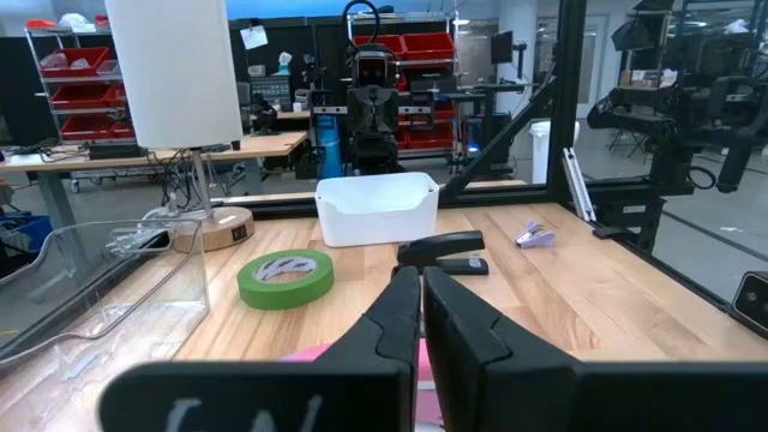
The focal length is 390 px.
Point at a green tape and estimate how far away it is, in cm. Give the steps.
Position in the image: (262, 294)
Edge pixels: (238, 287), (333, 271)
Apparent size = sqrt((333 - 238)^2 + (287 - 271)^2) = 96 px
True size ≈ 11.4 cm
Distance = focal length * true size / apparent size = 390 * 11.4 / 96 = 46.3 cm
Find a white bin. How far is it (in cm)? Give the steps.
Position in the image: (369, 216)
Edge pixels: (318, 214), (437, 204)
Apparent size = sqrt((437 - 318)^2 + (214 - 204)^2) = 119 px
True size ≈ 18.5 cm
Distance = focal length * true size / apparent size = 390 * 18.5 / 119 = 60.6 cm
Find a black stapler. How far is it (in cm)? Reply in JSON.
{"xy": [420, 253], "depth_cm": 52.1}
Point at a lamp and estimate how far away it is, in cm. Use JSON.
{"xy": [169, 31], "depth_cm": 52.1}
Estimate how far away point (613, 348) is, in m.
0.363
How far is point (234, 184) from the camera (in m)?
2.639
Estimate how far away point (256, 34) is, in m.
4.529
